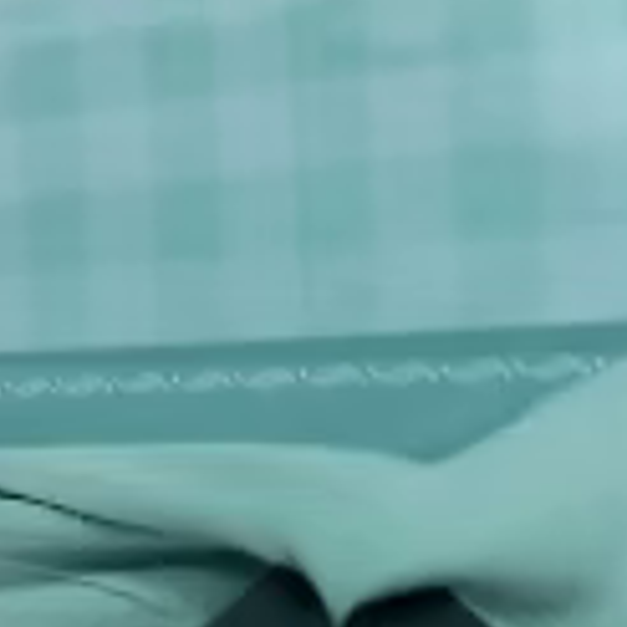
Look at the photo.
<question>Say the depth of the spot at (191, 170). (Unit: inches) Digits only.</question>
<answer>23.1</answer>
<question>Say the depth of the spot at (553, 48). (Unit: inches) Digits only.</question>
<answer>20.5</answer>
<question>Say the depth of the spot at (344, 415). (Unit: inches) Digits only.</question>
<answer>22.0</answer>
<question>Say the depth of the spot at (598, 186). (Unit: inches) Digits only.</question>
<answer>20.3</answer>
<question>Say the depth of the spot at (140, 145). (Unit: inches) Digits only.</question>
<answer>23.6</answer>
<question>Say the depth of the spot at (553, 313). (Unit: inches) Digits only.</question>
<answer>20.6</answer>
